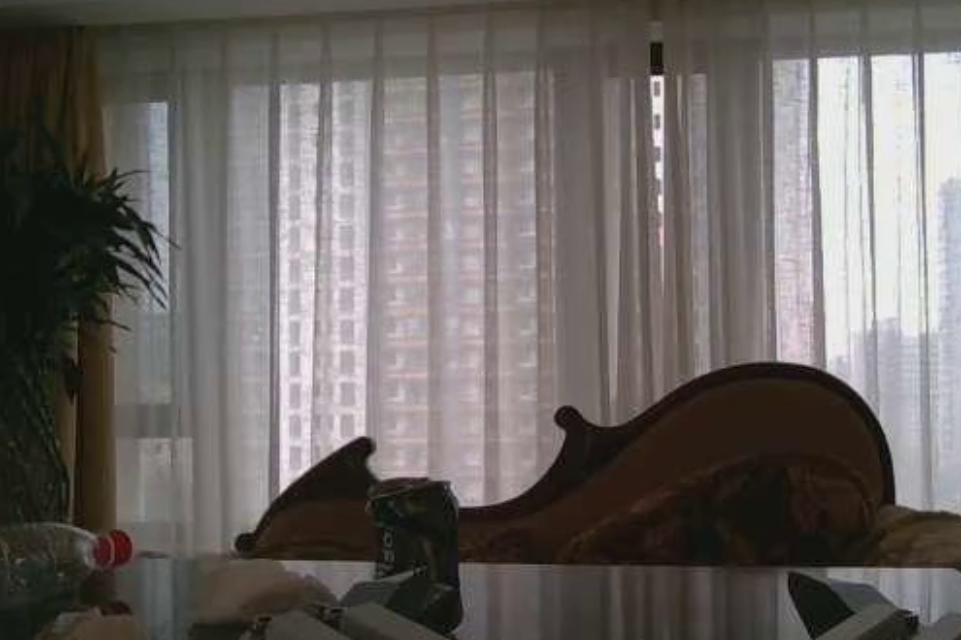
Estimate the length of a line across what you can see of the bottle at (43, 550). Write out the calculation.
Real size ≈ 5.6 cm
Edges: (40, 524), (49, 597)
Apparent size = √((49 − 40)² + (597 − 524)²) = 74 px
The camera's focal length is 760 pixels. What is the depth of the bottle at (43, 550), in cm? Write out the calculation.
Depth = focal length × real size ÷ apparent size = 760 × 5.6 ÷ 74 = 57.5 cm
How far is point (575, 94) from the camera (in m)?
2.552
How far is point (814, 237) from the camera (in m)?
2.492
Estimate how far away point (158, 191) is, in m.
2.703
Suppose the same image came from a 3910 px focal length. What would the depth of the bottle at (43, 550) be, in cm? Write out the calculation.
Depth = focal length × real size ÷ apparent size = 3910 × 5.6 ÷ 74 = 295.9 cm
